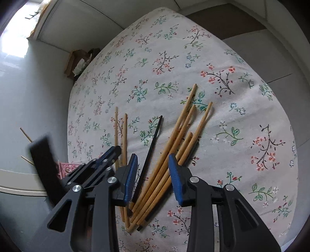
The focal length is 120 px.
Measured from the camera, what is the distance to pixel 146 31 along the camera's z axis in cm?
23.7

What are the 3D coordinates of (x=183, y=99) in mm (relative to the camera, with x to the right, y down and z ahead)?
(44, -43, 167)

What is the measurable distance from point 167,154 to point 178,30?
0.245 m

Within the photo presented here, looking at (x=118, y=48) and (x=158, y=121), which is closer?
(x=158, y=121)

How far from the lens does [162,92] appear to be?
0.189 metres

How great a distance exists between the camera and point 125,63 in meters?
0.256

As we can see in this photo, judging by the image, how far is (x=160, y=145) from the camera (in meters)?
0.177

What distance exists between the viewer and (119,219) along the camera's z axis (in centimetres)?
19.9

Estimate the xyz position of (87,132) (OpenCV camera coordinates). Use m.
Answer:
(-0.184, 0.012, 0.305)

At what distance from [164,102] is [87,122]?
0.812 feet

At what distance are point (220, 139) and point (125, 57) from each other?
285 mm

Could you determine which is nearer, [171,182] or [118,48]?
[171,182]

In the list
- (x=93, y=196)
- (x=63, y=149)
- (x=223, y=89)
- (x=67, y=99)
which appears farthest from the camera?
(x=67, y=99)

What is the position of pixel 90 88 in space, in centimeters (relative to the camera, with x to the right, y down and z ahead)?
(-20.5, -13.0, 34.2)

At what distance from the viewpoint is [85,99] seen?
0.349 metres

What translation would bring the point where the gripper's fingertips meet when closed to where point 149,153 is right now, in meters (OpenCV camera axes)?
(-0.007, 0.002, 0.053)

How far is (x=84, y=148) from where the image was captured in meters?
0.307

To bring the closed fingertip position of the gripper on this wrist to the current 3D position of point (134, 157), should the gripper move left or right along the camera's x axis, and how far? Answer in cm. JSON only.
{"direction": "left", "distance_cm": 1.9}

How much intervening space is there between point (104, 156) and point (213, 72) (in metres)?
0.214

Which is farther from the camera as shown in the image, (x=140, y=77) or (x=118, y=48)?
(x=118, y=48)

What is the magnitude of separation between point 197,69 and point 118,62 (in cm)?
21.9

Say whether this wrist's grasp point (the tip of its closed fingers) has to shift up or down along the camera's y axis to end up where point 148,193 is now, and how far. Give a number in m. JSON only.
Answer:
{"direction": "down", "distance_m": 0.065}

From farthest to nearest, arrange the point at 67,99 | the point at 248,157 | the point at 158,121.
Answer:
1. the point at 67,99
2. the point at 158,121
3. the point at 248,157

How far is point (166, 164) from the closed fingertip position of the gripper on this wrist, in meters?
0.041

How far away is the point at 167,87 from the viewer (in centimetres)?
18.4

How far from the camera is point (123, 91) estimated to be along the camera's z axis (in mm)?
242

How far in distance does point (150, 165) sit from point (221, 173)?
10.6 centimetres
